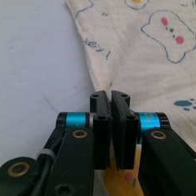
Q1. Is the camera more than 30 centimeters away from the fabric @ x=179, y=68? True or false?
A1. false

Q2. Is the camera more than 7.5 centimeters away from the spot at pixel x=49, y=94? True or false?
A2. true

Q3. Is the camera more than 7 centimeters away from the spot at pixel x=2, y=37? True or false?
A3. true

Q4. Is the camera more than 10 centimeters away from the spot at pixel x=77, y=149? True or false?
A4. false

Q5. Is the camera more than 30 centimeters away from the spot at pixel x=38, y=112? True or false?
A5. false

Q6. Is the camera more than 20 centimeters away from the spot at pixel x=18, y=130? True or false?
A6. false

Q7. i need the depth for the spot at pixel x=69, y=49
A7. roughly 15.0 centimeters

